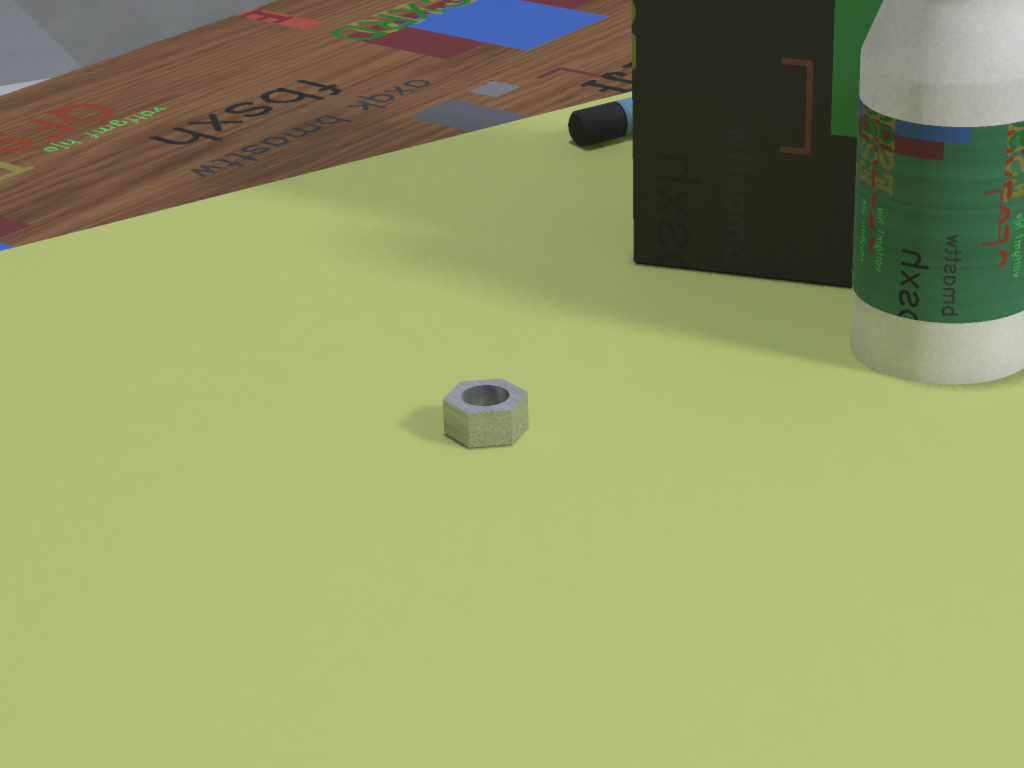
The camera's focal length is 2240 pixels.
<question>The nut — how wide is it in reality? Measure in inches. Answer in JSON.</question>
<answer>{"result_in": 0.7}</answer>
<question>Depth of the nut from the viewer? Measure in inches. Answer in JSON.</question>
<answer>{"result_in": 18.7}</answer>
